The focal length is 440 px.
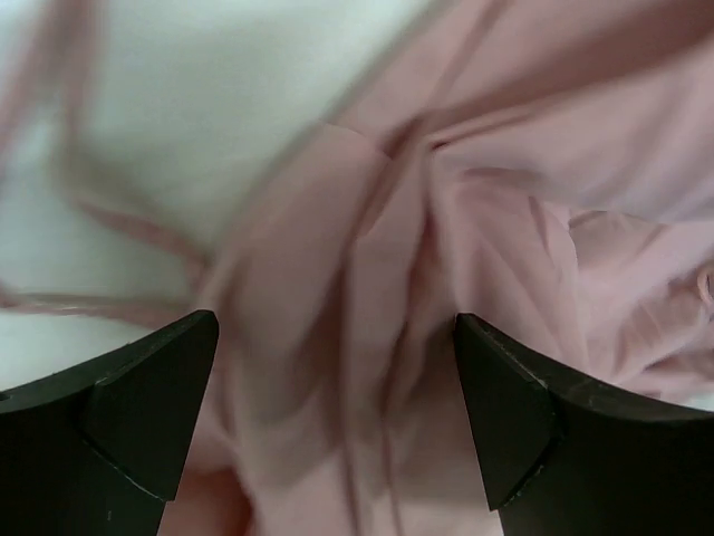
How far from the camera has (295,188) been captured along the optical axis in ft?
0.50

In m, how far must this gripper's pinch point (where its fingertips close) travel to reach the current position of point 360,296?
0.01

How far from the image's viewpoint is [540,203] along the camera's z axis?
0.17 meters

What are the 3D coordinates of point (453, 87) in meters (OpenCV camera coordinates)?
(0.036, -0.063, 0.150)

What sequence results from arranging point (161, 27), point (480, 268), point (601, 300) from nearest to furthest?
1. point (161, 27)
2. point (480, 268)
3. point (601, 300)

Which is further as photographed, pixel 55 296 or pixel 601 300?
pixel 601 300

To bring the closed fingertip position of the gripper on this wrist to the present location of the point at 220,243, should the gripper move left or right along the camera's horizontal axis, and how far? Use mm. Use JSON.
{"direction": "left", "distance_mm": 45}

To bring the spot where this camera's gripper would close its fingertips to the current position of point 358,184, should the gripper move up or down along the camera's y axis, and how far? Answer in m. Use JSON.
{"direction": "up", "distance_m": 0.047}

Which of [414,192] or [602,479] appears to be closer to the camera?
[602,479]

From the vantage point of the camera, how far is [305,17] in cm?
14.0

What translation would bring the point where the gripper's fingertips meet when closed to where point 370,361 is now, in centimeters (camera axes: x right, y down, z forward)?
(1.3, 1.5, 0.8)

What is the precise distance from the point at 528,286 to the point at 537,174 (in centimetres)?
4.0

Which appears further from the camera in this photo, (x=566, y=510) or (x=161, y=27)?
(x=161, y=27)

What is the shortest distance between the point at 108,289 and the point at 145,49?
0.287ft

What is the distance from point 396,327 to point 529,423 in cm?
7.2

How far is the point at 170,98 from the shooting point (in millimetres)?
138

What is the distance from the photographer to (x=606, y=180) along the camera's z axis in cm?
16.2

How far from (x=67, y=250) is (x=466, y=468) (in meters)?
0.16

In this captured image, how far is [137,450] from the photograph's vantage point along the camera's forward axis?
0.320 feet

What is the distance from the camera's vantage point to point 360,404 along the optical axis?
0.530 ft

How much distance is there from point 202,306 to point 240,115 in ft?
0.23

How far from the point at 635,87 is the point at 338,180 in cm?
10.5

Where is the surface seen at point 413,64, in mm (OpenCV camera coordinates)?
(22, -70, 146)

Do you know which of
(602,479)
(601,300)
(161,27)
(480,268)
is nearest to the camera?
(602,479)

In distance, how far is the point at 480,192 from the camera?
15.5 cm

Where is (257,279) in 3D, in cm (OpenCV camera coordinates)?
(-3.3, 0.3, 15.8)

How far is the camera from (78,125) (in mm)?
132
